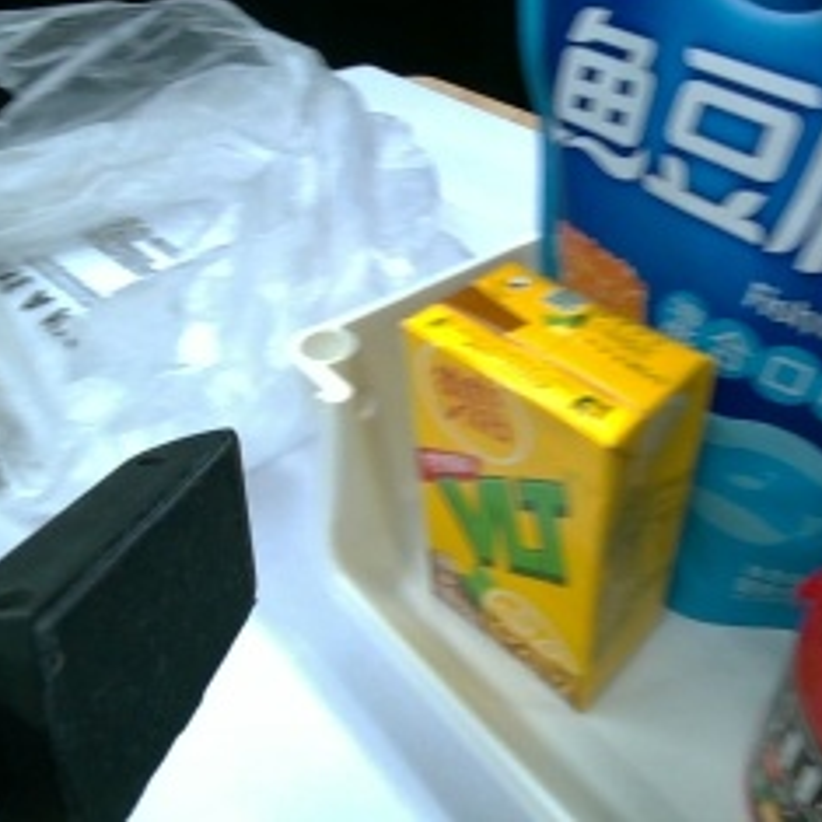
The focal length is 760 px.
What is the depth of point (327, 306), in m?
0.292
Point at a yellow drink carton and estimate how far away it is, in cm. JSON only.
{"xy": [557, 393], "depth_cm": 16.4}
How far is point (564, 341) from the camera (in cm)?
17.6
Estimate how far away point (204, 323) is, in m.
0.233
